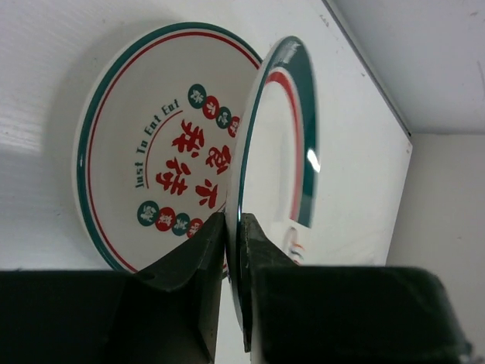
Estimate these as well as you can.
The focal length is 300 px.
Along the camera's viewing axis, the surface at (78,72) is 17.1 centimetres out.
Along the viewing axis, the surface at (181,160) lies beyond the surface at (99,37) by 4.3 centimetres.
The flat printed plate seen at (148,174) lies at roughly 20.1 centimetres from the camera.
